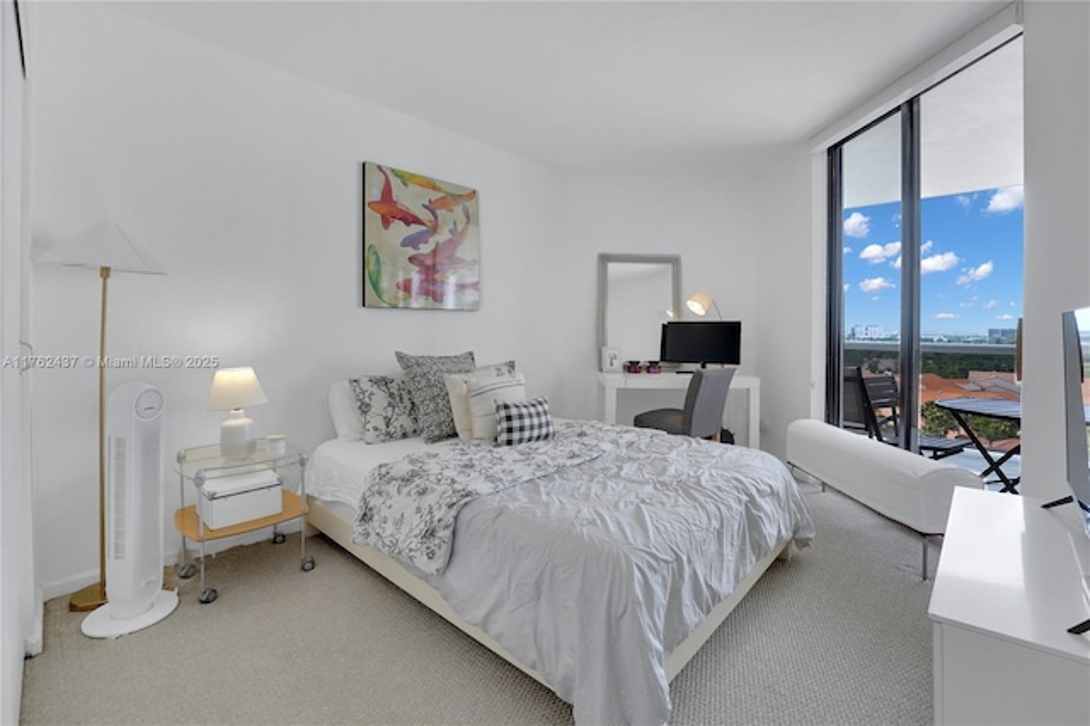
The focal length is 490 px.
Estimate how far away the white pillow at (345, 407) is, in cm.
287.9
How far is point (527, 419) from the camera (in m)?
2.62
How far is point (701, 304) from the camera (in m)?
4.30
